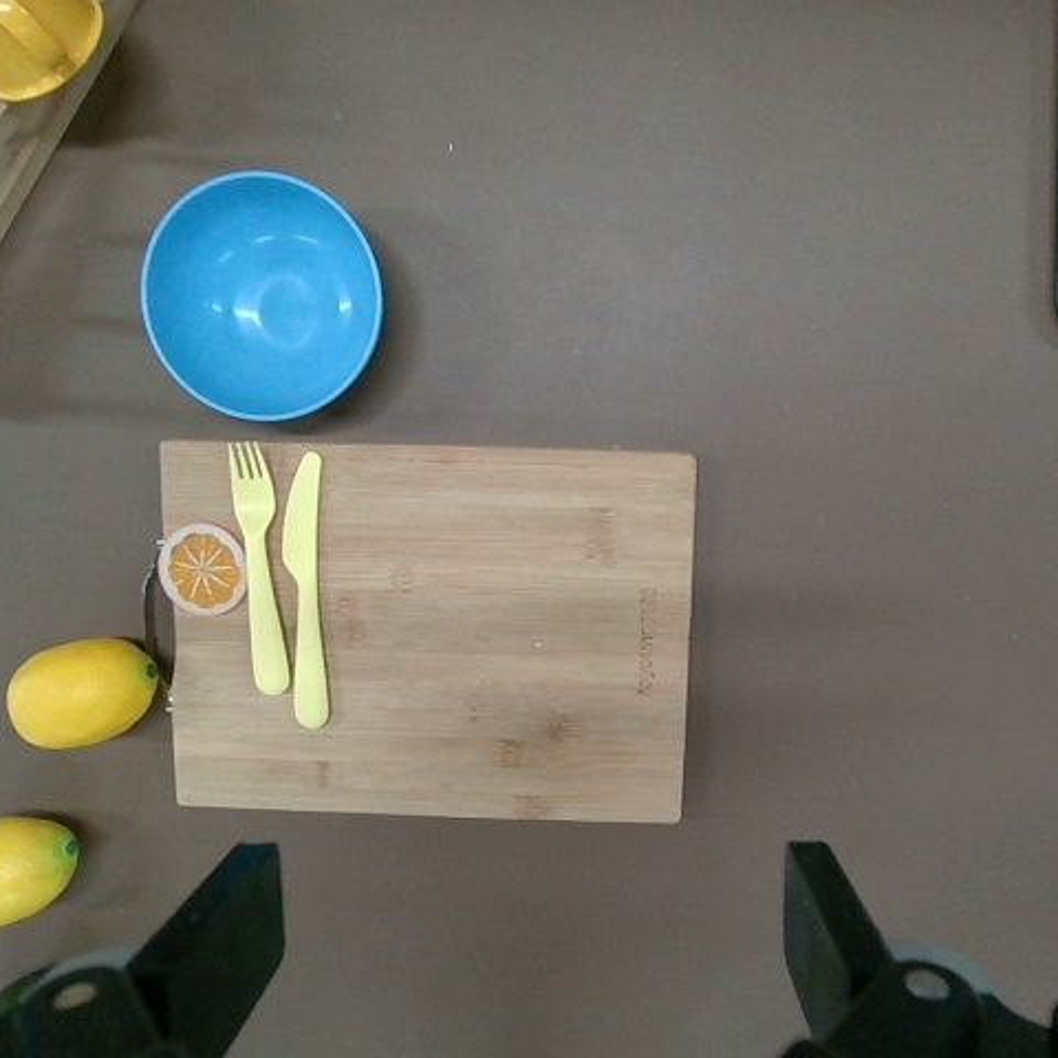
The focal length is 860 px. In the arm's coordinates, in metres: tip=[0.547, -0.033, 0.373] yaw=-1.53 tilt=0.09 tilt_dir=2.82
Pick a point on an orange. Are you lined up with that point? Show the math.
Orange: at (201, 556)
Spot straight below the gripper: (590, 540)
Offset right in the picture ≈ -0.241 m
Offset up in the picture ≈ -0.005 m
Picture right, in the arm's axes = (cos(yaw), sin(yaw)) = (cos(-1.53), sin(-1.53)) = (0.041, -0.999)
Picture up, in the arm's axes = (-sin(yaw), cos(yaw)) = (0.999, 0.041)
Move = offset right · picture right + offset up · picture up = -0.241 · (0.041, -0.999) + (-0.005) · (0.999, 0.041) = (-0.015, 0.241) m
Goal = tip + move = (0.547, -0.033) + (-0.015, 0.241) = (0.532, 0.208) m
Length of the move = √((-0.015)² + 0.241²) = 0.241 m
Lined up (within 0.02 m)? 0.241 ≥ 0.02, so no
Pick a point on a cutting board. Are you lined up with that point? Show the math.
Cutting board: at (505, 585)
Spot straight below the gripper: (590, 540)
Offset right in the picture ≈ -0.053 m
Offset up in the picture ≈ -0.027 m
Picture right, in the arm's axes = (cos(yaw), sin(yaw)) = (cos(-1.53), sin(-1.53)) = (0.041, -0.999)
Picture up, in the arm's axes = (-sin(yaw), cos(yaw)) = (0.999, 0.041)
Move = offset right · picture right + offset up · picture up = -0.053 · (0.041, -0.999) + (-0.027) · (0.999, 0.041) = (-0.029, 0.052) m
Goal = tip + move = (0.547, -0.033) + (-0.029, 0.052) = (0.518, 0.019) m
Length of the move = √((-0.029)² + 0.052²) = 0.060 m
Lined up (within 0.02 m)? 0.060 ≥ 0.02, so no
